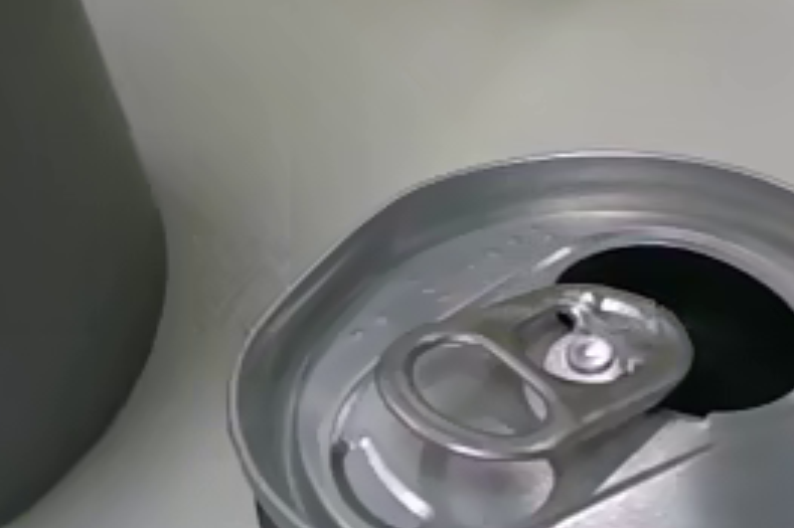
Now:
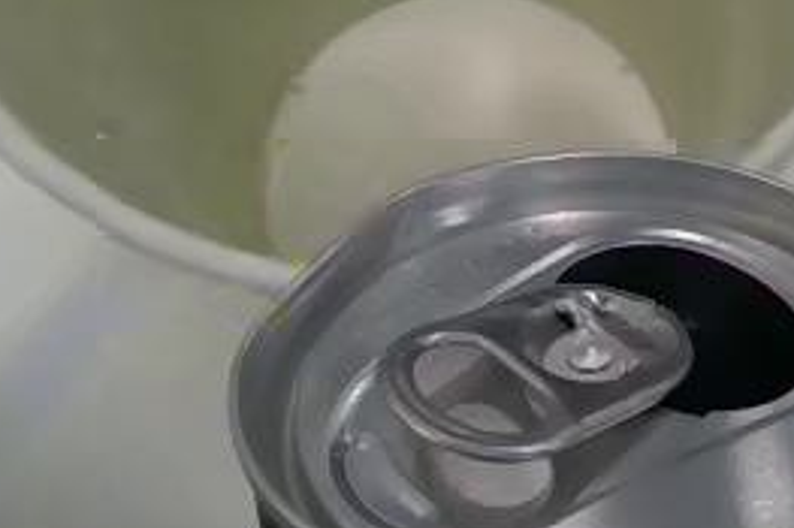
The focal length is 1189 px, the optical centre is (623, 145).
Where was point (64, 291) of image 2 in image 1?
out of view
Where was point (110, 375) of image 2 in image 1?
out of view
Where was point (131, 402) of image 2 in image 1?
out of view
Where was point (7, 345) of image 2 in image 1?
out of view
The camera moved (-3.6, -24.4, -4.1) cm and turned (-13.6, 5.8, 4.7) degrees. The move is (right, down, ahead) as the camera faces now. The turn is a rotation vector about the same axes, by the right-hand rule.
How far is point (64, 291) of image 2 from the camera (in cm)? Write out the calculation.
Same point in image 1: out of view, so can't triangulate
Depth by eye ≈ 42.2 cm
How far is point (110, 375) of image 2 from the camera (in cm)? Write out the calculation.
Same point in image 1: out of view, so can't triangulate
Depth by eye ≈ 41.3 cm
